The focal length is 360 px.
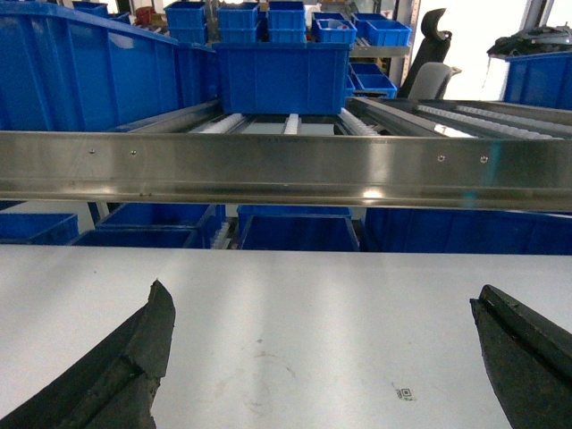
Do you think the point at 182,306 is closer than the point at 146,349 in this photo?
No

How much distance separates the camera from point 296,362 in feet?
1.255

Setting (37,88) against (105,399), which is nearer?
(105,399)

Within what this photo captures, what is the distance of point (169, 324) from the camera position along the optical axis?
9.9 centimetres

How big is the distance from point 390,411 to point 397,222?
1.872 feet

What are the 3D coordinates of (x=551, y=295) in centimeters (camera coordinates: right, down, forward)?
(35.3, 10.1, 49.1)

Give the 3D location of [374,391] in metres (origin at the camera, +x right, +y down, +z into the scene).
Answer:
(0.080, 0.168, 0.354)

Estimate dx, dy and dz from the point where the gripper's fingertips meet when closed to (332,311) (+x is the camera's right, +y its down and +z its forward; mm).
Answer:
(39, 90, 350)

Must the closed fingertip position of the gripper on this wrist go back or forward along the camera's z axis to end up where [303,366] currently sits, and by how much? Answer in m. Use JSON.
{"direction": "forward", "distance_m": 0.278}

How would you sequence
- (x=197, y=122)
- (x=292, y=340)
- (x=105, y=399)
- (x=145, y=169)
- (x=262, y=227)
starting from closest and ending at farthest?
1. (x=105, y=399)
2. (x=292, y=340)
3. (x=145, y=169)
4. (x=197, y=122)
5. (x=262, y=227)

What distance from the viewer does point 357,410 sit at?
336mm

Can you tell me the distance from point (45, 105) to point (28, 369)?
329 mm

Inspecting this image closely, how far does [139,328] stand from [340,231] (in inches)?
46.43

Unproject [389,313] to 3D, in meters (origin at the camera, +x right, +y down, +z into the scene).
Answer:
(0.119, 0.115, 0.449)

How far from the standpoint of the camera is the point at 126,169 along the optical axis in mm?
492

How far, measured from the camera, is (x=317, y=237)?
4.193 ft

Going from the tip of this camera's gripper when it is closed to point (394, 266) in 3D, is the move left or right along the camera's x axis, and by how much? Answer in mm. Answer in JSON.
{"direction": "right", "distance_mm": 140}

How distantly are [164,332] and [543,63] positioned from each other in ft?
4.496

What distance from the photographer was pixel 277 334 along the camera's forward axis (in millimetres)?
416

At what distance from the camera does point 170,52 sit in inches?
32.40

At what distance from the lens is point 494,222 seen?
839mm

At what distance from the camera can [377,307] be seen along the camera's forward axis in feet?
1.500

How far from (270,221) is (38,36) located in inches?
34.58

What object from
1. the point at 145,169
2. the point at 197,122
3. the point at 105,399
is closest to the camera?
the point at 105,399

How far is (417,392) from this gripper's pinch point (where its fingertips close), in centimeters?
31.3

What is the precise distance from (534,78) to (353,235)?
29.85 inches
